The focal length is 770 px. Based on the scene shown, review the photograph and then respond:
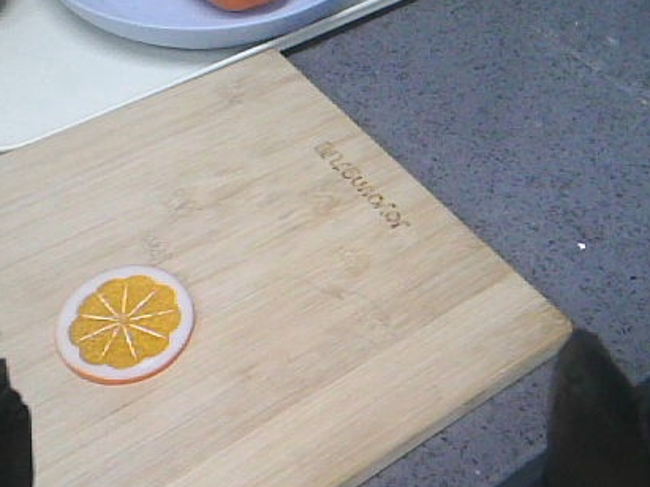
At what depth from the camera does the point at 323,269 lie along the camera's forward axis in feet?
1.140

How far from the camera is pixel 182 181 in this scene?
0.384 m

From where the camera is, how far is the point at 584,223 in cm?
38.5

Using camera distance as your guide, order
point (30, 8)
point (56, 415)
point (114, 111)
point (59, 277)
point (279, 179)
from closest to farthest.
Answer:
point (56, 415) < point (59, 277) < point (279, 179) < point (114, 111) < point (30, 8)

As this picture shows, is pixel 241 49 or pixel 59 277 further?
pixel 241 49

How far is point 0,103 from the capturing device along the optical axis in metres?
0.439

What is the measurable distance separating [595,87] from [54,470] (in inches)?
13.83

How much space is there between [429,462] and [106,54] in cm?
31.3

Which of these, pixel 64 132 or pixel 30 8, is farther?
pixel 30 8

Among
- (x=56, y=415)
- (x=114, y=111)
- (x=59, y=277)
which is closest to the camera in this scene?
(x=56, y=415)

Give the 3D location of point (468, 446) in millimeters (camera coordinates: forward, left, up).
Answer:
(308, -57, -80)

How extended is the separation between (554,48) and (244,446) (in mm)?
318

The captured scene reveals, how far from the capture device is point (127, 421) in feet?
0.983

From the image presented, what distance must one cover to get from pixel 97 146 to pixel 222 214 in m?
0.083

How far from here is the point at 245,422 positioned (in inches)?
11.84

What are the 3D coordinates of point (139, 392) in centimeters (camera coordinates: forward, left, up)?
(30.7, 7.4, -6.0)

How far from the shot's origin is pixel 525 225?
0.384m

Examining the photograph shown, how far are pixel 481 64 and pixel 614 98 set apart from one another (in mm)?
78

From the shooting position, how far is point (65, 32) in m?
0.485

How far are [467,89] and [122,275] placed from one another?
0.229 meters

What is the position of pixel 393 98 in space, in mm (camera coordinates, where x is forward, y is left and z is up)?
(447, -39, 83)

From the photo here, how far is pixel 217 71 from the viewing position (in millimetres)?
438

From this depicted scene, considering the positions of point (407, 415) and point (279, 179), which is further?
point (279, 179)
